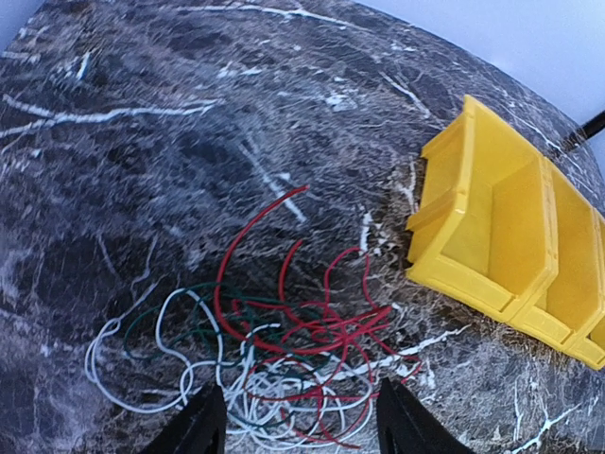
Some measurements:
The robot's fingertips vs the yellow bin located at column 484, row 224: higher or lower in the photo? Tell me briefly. In the photo, the robot's fingertips appear lower than the yellow bin located at column 484, row 224.
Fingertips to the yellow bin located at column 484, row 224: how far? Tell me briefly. Distance is 30.3 cm.
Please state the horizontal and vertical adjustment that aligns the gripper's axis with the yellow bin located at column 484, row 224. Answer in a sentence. It's 20.2 cm to the right and 3.5 cm down in the gripper's frame.
